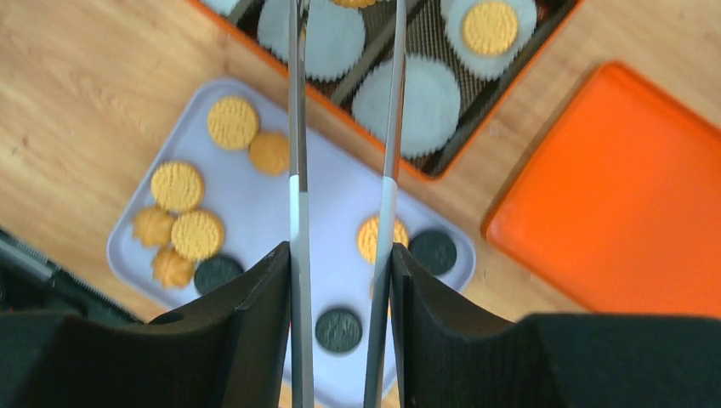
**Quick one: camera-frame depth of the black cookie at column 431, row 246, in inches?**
13.6

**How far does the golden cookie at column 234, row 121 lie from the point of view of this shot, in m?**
0.331

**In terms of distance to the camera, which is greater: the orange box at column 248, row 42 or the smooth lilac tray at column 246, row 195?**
smooth lilac tray

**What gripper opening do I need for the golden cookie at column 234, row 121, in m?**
0.048

